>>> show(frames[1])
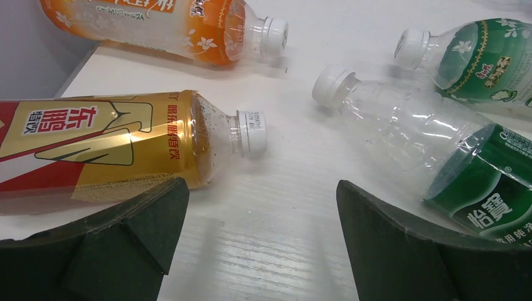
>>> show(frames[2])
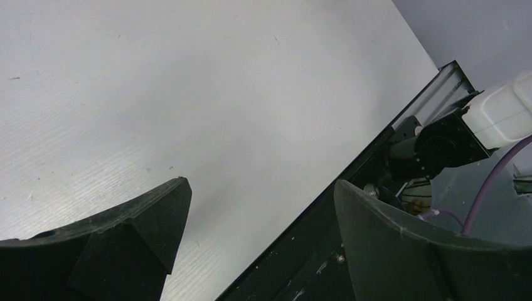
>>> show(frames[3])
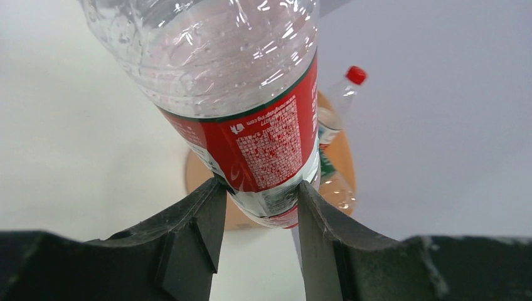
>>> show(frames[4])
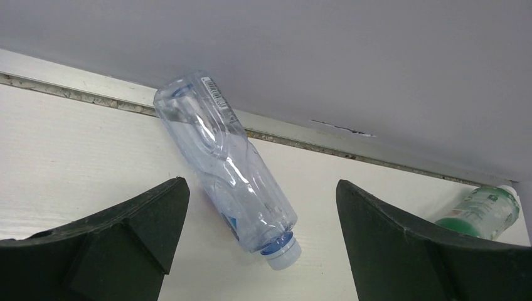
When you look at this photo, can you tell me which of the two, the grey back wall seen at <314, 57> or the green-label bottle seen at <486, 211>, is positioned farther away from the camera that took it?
The green-label bottle is deeper.

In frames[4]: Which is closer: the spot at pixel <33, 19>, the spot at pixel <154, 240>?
It looks like the spot at pixel <154, 240> is nearer.

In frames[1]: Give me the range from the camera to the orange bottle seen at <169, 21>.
I'd estimate 218 millimetres.

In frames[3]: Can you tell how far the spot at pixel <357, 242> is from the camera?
I'd say 67 millimetres.

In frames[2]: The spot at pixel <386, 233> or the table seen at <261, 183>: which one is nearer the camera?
the spot at pixel <386, 233>

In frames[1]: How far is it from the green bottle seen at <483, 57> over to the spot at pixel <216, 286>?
Straight line: 243 millimetres.

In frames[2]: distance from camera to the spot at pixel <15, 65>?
The camera is 266 millimetres from the spot at pixel <15, 65>.

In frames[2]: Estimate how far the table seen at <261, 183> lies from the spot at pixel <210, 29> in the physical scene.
Estimated: 216 millimetres.

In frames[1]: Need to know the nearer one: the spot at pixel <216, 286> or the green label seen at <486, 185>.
It's the green label seen at <486, 185>.

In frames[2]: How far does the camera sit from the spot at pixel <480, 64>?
Depth: 553 millimetres.

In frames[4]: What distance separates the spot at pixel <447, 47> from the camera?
Close to 209 millimetres.

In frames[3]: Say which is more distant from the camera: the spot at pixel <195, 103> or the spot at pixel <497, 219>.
The spot at pixel <497, 219> is the more distant one.

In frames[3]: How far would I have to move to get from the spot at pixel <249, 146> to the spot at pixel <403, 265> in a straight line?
The distance is about 64 millimetres.

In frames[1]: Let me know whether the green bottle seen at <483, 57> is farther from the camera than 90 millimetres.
yes

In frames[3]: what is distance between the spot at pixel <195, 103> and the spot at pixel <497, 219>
Roughly 727 millimetres in a straight line.

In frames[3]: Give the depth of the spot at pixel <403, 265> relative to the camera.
36 millimetres, roughly.

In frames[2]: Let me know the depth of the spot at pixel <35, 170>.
Roughly 255 millimetres.

